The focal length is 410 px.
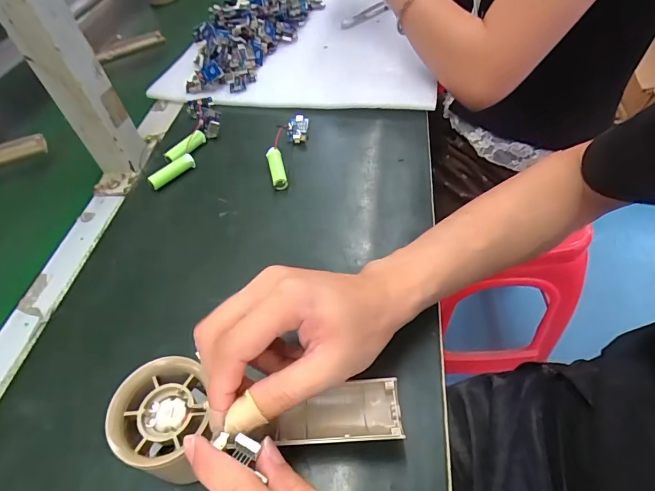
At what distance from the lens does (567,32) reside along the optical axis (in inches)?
16.20

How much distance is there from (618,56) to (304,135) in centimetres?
39.4

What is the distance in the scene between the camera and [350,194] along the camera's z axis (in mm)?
389

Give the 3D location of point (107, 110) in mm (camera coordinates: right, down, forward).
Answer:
(-208, -127, 383)

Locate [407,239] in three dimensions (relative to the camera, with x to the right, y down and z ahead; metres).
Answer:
(0.070, -0.005, 0.353)

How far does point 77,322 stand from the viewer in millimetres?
318

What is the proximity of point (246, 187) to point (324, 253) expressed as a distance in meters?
0.12

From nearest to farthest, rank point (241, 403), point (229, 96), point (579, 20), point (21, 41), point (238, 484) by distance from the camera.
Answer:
1. point (238, 484)
2. point (241, 403)
3. point (21, 41)
4. point (579, 20)
5. point (229, 96)

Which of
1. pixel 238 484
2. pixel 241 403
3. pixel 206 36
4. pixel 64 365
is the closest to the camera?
pixel 238 484

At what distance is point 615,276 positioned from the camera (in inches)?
50.14

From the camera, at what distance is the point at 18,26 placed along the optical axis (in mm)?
319

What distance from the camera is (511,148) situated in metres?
0.59

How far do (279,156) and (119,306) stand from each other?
0.20 meters

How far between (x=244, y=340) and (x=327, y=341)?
0.139 ft

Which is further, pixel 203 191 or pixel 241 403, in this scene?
pixel 203 191

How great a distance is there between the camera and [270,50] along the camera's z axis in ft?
1.87

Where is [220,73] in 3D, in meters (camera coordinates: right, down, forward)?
(-0.133, -0.214, 0.505)

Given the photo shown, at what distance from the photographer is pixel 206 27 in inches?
23.46

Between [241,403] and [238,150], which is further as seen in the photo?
[238,150]

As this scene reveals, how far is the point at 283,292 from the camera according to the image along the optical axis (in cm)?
20.5

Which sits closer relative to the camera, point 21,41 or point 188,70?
point 21,41

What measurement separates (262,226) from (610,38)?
442 mm

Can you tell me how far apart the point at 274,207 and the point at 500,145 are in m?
0.39
